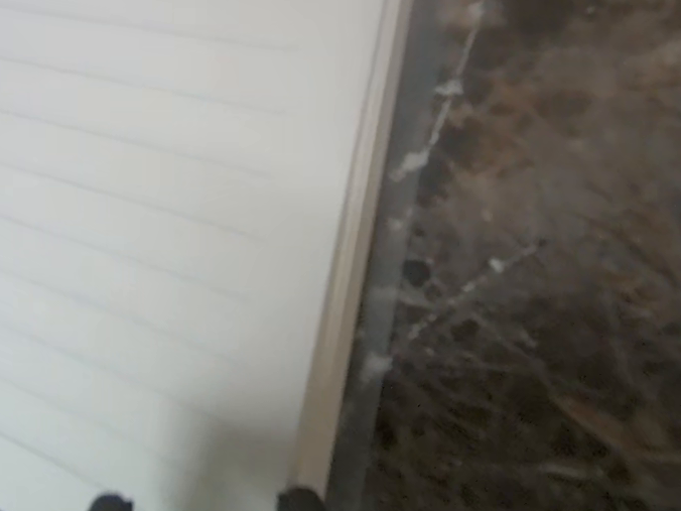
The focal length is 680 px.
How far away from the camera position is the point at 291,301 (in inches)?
4.19

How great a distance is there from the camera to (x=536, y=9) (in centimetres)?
9.9

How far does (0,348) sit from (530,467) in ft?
0.294

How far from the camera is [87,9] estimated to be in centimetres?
10.8

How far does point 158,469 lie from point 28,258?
0.041 meters

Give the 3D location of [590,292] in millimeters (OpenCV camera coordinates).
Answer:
(32, 4, 102)

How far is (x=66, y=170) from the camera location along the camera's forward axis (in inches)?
4.42

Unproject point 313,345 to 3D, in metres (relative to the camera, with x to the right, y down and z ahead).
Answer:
(-0.005, 0.012, 0.107)

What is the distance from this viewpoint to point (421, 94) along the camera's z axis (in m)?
0.103

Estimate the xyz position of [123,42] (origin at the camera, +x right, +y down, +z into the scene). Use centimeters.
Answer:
(-3.7, -3.4, 10.7)

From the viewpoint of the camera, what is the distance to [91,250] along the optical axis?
113mm

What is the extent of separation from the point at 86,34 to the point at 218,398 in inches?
2.42

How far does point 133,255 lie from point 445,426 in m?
0.054

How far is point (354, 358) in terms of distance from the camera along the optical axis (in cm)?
10.9

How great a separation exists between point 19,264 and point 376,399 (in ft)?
0.216

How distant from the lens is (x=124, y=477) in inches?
4.58

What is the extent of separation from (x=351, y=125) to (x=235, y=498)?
0.057 metres

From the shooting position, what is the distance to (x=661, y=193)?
0.098 m
